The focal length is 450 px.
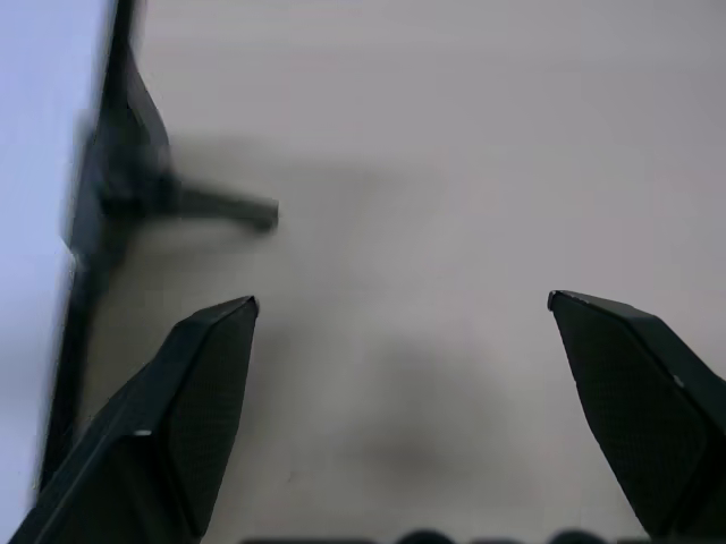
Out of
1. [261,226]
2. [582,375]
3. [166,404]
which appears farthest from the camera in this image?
[261,226]

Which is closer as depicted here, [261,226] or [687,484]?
[687,484]

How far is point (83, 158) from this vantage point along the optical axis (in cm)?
9.7

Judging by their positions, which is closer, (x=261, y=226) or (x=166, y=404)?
(x=166, y=404)

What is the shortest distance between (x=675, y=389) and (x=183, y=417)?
70mm

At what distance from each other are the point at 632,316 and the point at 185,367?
7.3cm

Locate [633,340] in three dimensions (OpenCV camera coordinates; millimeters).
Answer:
(45, 11, 72)

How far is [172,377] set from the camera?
64mm

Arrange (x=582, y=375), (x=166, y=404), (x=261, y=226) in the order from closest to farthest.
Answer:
(x=166, y=404)
(x=582, y=375)
(x=261, y=226)

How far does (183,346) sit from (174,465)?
0.059 ft

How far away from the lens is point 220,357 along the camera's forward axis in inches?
3.04

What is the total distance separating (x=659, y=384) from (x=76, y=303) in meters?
0.111

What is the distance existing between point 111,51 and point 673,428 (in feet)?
0.425

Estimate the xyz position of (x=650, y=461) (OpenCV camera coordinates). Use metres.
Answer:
(0.046, 0.030, 0.069)

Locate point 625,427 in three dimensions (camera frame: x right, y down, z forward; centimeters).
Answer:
(4.5, 2.6, 7.4)

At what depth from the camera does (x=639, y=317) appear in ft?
0.247

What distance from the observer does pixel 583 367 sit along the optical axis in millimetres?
88

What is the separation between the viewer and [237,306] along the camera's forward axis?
0.090 m

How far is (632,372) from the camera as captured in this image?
0.072 metres

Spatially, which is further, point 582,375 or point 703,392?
point 582,375

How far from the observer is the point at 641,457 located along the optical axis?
0.071 m

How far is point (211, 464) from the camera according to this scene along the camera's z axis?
0.073 meters
